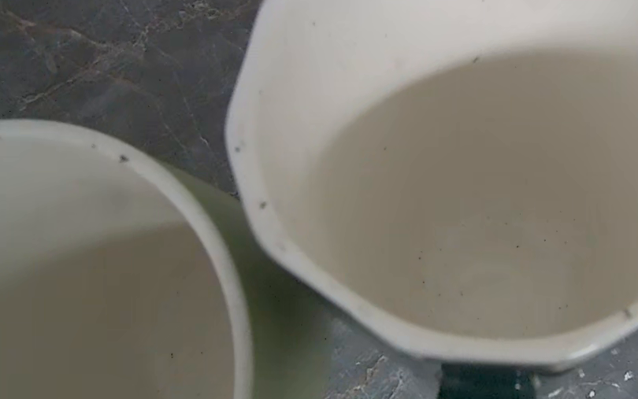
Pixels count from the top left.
**Question:** Give me the range from the camera to pixel (413, 389). (Unit: cm) Answer in JSON.
**Answer:** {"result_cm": 18.1}

**Question:** So how far is pixel (36, 50) from pixel (266, 361) (cm)? Answer in JSON.
**Answer:** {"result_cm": 18.4}

**Question:** Give me the depth of pixel (252, 357). (Unit: cm) Answer in JSON.
**Answer:** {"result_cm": 9.1}

**Question:** Find the distance between pixel (266, 361) and the camera. (Unit: cm) Answer in JSON.
**Answer:** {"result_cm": 9.5}

**Question:** Which is the more distant of pixel (36, 50) and pixel (362, 41)? Answer in JSON.
**Answer:** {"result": "pixel (36, 50)"}

**Question:** How far apart are pixel (235, 10) and pixel (362, 41) in real space, point to point (cm)? Answer in JSON.
**Answer:** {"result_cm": 13.3}

**Question:** What's the depth of pixel (235, 10) in this frame (cm)? Answer in JSON.
**Answer:** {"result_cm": 22.1}

**Question:** Pixel (58, 42) closer than 10 centimeters to the lens? Answer in JSON.
**Answer:** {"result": false}

